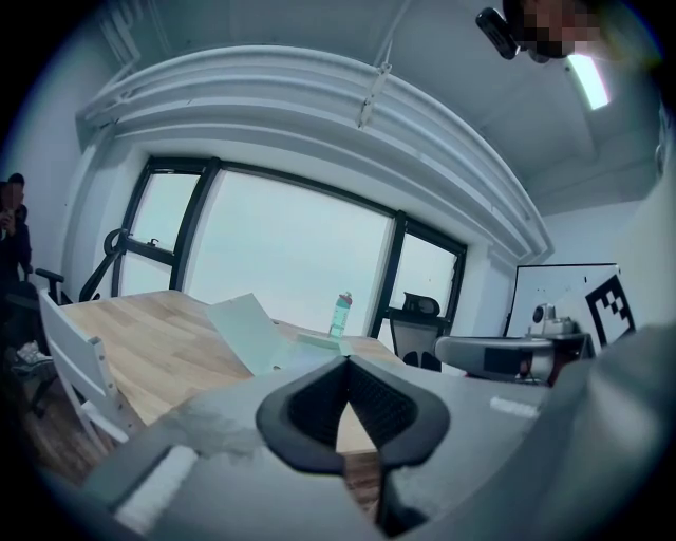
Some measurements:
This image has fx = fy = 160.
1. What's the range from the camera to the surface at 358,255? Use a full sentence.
The surface at 358,255 is at a depth of 1.299 m.
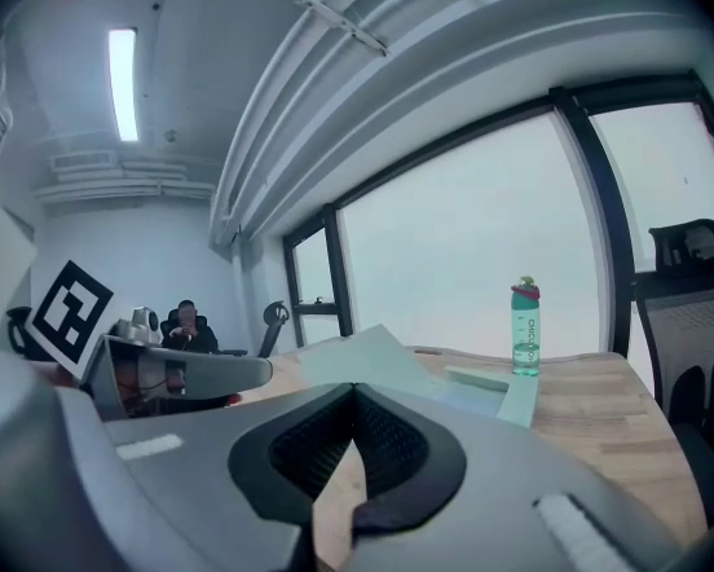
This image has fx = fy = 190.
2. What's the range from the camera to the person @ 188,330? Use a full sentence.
The person @ 188,330 is at a depth of 1.448 m.
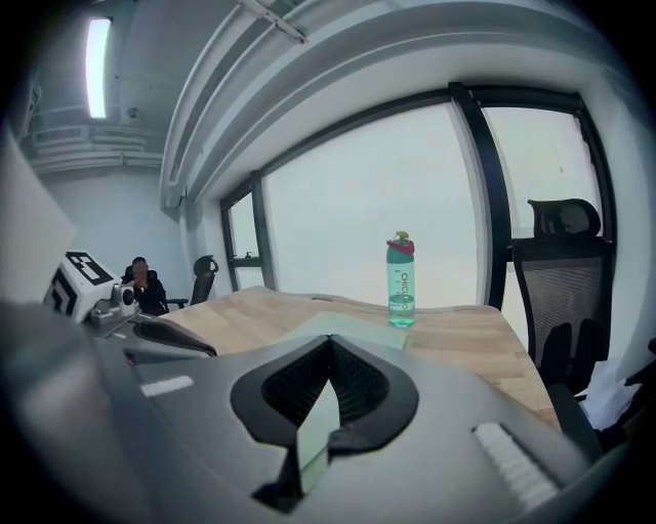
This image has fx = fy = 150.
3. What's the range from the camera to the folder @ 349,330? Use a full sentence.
The folder @ 349,330 is at a depth of 0.335 m.
